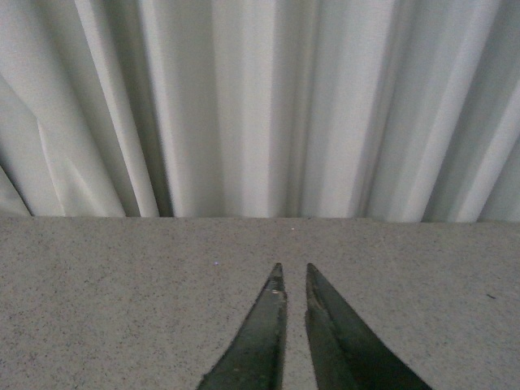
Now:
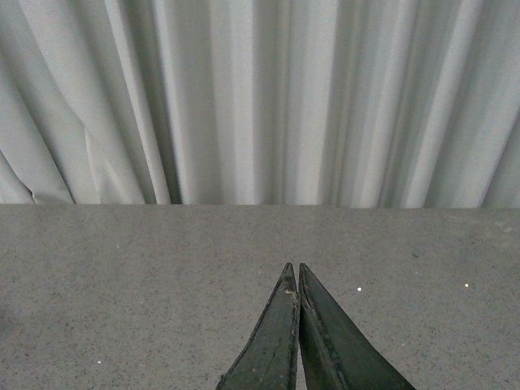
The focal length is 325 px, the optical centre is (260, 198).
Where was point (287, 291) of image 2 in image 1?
on the gripper
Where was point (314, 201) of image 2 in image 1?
[344, 215]
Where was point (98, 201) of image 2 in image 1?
[63, 213]
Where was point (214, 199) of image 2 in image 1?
[213, 208]
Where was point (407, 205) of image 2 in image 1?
[458, 220]
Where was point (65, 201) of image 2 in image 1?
[17, 213]
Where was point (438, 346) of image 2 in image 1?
out of view
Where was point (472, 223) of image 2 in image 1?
out of view
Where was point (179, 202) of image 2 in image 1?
[170, 213]
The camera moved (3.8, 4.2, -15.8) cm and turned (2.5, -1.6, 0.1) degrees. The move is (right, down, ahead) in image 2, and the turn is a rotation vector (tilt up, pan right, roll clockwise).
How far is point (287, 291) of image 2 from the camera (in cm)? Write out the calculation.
Same point in image 1: it moves with the camera, so can't triangulate
Estimated depth ≈ 8.3 cm
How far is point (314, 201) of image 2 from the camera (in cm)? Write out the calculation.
Same point in image 1: (344, 215)
Lens distortion: small
With the camera's turn undone = (344, 215) rotated by (-2.5, 1.6, -0.1) degrees = (354, 229)
Shift in x = 354 - 314 = 40 px
Pixels from centre = 354 - 260 = 94 px
Depth = (focal length × move right - pixels from centre × move ahead) / shift = (325 × 3.8 - 94 × (-15.8)) / 40 = (1235 - (-1485.2)) / 40 = 2720.2 / 40 = 68.0 cm
